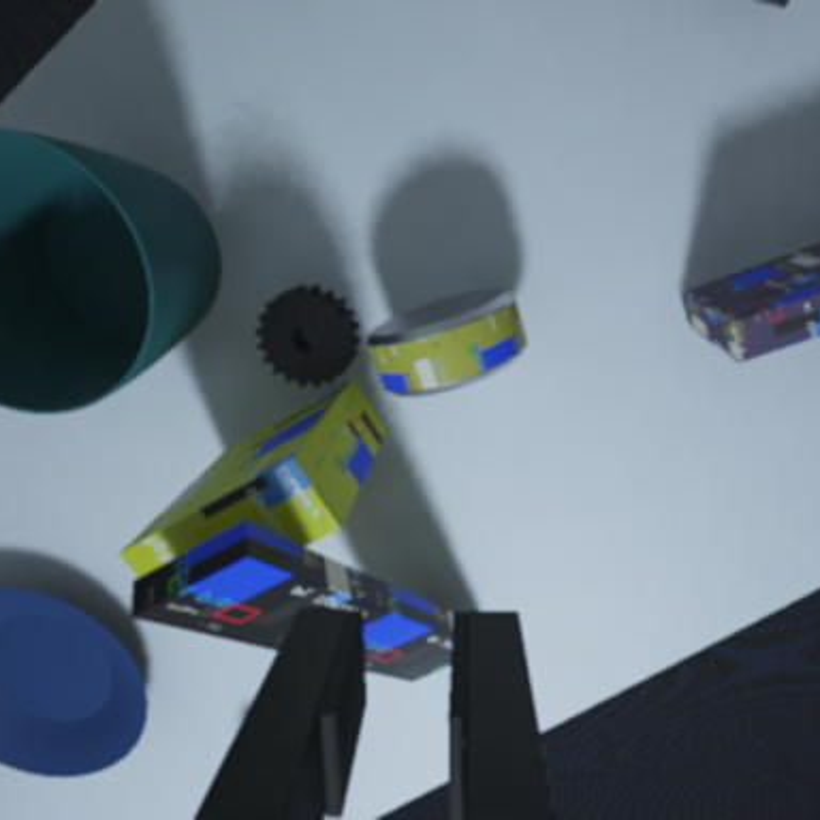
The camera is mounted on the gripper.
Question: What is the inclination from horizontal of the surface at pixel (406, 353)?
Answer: 23°

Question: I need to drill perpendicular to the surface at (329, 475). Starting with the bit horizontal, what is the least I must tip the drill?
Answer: 0°

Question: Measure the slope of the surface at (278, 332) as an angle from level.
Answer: 0°

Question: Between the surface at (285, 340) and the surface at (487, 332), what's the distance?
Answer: 13.6 cm

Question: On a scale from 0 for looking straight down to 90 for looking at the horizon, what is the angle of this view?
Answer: 21°

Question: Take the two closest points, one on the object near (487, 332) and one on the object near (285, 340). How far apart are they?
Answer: 1.7 cm

